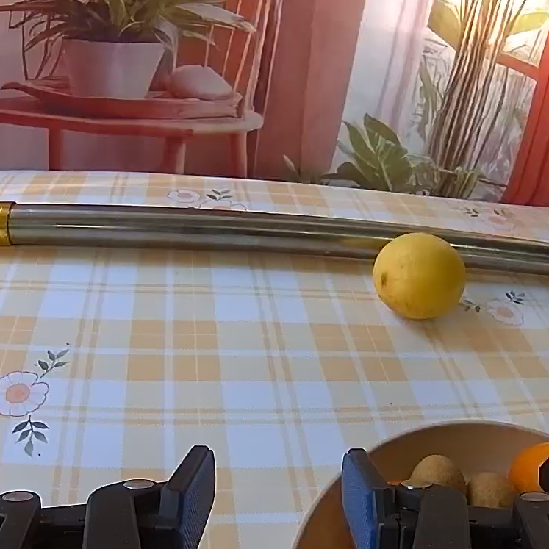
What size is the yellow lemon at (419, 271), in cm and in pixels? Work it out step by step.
Physical size ~ 5.5 cm
Opposite edges: (419, 233), (419, 321)
Size in the image = 321 - 233 = 88 px
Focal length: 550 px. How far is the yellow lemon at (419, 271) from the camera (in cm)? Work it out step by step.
Distance from the camera = focal length * physical size / size in the image = 550 * 5.5 / 88 = 34.4 cm
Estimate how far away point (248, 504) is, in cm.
22.7
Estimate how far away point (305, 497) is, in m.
0.235
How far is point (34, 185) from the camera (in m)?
0.431
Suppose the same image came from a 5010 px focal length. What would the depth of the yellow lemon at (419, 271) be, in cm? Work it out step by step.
Distance from the camera = focal length * physical size / size in the image = 5010 * 5.5 / 88 = 313.1 cm
